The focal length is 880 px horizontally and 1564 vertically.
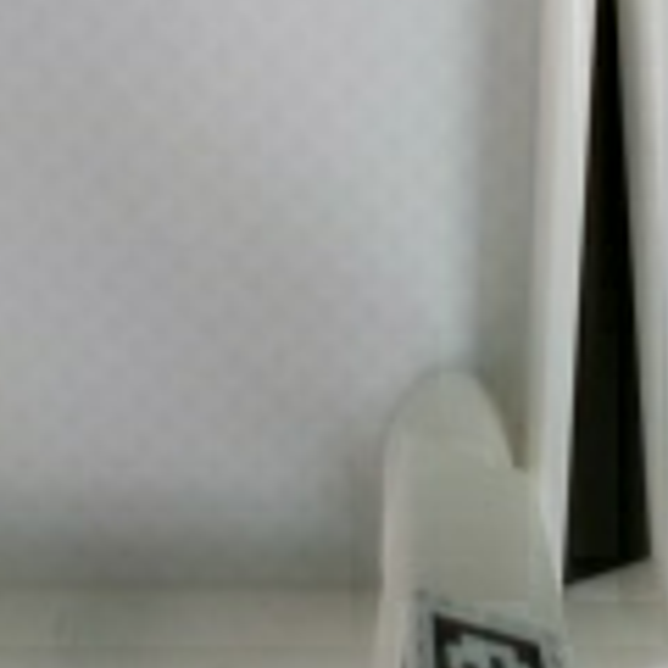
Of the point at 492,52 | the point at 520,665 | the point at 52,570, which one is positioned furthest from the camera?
the point at 52,570

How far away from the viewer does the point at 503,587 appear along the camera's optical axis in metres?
0.164

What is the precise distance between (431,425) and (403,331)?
0.015 metres

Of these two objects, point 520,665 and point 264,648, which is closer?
point 520,665

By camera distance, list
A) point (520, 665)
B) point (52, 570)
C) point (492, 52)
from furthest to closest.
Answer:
point (52, 570), point (492, 52), point (520, 665)

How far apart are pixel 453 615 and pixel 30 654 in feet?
0.367

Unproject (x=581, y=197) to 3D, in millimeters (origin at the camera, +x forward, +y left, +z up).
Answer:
(208, -60, 19)

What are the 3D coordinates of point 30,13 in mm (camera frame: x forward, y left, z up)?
(207, 66, 39)

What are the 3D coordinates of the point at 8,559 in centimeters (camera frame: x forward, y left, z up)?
(23.3, 8.1, -3.2)

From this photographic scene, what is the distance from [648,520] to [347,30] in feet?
0.349

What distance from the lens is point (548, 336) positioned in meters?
0.208

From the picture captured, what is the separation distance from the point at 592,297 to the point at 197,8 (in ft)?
0.331

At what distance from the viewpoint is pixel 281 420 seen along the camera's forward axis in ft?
0.729

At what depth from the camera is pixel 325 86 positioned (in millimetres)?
206

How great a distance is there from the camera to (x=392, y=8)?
0.202 meters

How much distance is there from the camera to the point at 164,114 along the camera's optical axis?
0.688 feet

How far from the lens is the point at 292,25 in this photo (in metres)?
0.204

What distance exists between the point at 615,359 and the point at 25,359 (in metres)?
0.144

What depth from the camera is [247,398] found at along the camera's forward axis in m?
0.222

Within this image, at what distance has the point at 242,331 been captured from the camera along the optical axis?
21.9 centimetres

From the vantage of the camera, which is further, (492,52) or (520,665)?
(492,52)

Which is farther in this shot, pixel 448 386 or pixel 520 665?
pixel 448 386

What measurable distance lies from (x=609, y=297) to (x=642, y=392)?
0.053 feet
